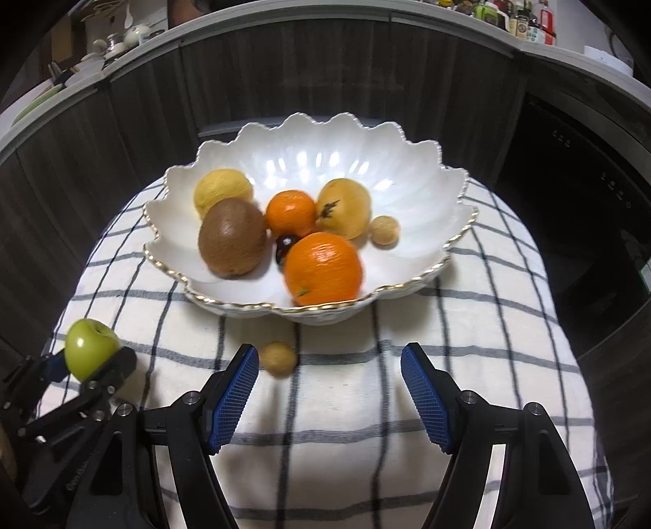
Question: Which is farther out, the white scalloped bowl or the small tan round fruit near (279, 359)?
Answer: the white scalloped bowl

Question: At what distance from the camera does the yellow speckled fruit near (220, 184) appear?
Answer: 20.0 centimetres

Question: How wide is the small tan round fruit near (279, 359) from the gripper's point of view?
Answer: 2.5 centimetres

Question: What depth does the camera see the kiwi near (231, 241) at?
Answer: 17.1 centimetres

